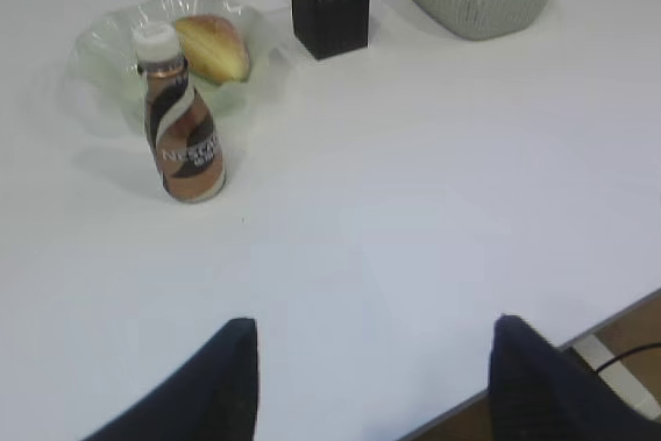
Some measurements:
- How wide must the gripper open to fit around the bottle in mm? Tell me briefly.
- Roughly 48 millimetres.
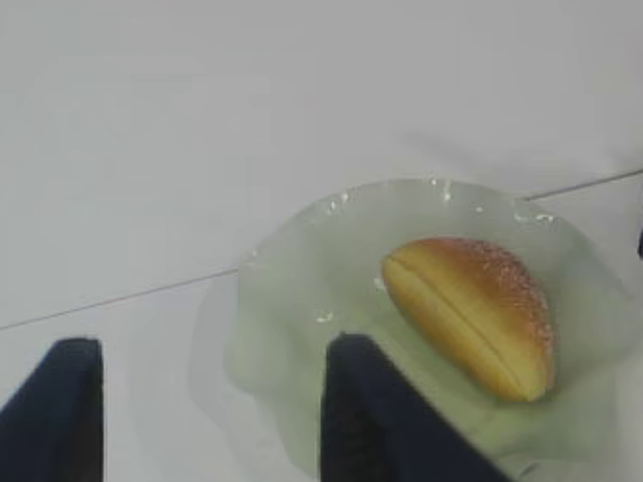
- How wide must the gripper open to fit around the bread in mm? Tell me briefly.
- Roughly 66 millimetres.
